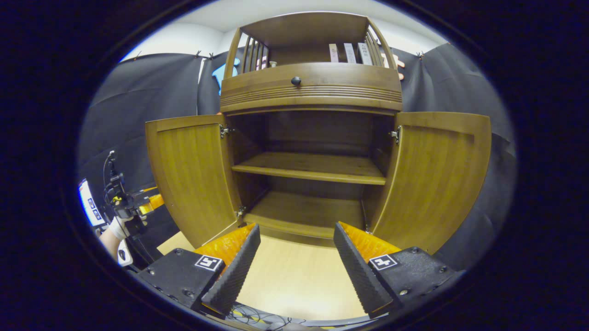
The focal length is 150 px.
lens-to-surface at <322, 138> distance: 28.4 in
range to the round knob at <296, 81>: 12.6 in
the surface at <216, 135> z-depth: 16.9 in
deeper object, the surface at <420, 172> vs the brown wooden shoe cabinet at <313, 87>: The brown wooden shoe cabinet at <313, 87>
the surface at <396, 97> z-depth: 10.8 in
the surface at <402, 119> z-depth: 10.4 in
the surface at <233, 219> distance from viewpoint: 22.4 in
